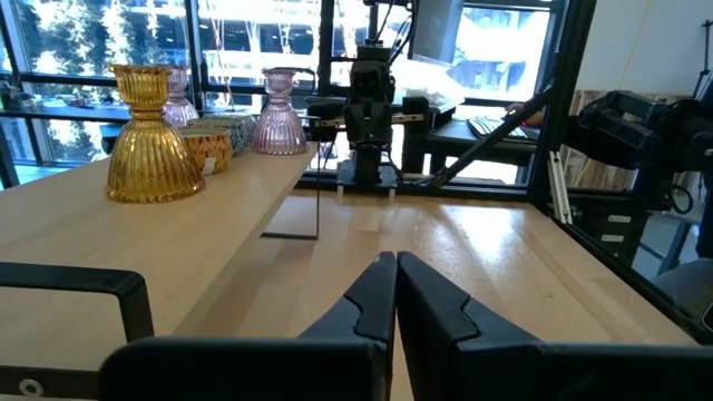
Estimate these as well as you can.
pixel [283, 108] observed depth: 0.41 m
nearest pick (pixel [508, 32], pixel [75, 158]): Pixel [508, 32]
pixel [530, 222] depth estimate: 0.66 m
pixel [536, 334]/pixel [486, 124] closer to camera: Pixel [536, 334]
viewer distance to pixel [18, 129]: 3.27 m
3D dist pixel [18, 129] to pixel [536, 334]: 4.47 m
